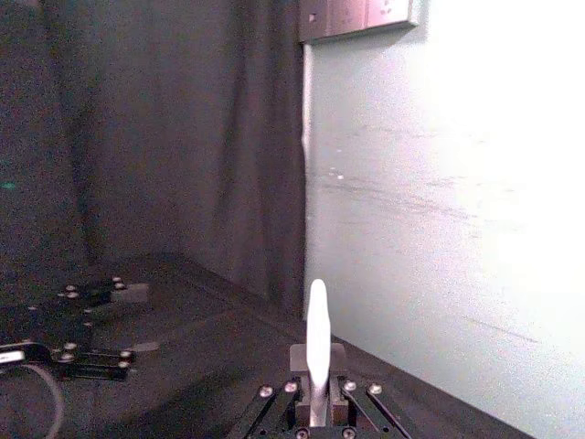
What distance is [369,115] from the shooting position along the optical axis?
28.78 inches

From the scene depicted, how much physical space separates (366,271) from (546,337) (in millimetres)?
339

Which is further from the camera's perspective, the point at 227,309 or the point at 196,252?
the point at 196,252

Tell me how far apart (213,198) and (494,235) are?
22.15 inches

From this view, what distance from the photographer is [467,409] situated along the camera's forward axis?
380mm

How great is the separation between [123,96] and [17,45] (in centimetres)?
16.4

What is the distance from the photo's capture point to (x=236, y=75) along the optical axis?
2.493 feet

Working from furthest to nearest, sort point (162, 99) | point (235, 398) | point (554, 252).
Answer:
point (162, 99) > point (554, 252) > point (235, 398)

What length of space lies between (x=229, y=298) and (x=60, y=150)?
0.395m

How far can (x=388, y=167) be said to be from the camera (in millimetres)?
722

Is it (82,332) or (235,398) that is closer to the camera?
(82,332)

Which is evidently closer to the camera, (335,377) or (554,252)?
(335,377)

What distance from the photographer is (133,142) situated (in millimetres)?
700

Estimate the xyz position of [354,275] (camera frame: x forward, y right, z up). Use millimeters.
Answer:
(825, 142, -127)

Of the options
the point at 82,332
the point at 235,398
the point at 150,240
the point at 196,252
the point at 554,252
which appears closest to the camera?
the point at 82,332

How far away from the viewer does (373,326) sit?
813 mm

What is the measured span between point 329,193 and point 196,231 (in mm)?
317

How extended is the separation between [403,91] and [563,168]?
0.293 metres

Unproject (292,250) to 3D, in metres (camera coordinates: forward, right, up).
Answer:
(0.872, 0.000, -0.072)

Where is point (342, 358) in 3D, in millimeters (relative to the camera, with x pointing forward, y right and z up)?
(147, 21, -57)

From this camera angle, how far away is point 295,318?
0.546 m

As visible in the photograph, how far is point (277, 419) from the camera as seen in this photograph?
0.374 feet

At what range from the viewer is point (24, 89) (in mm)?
574
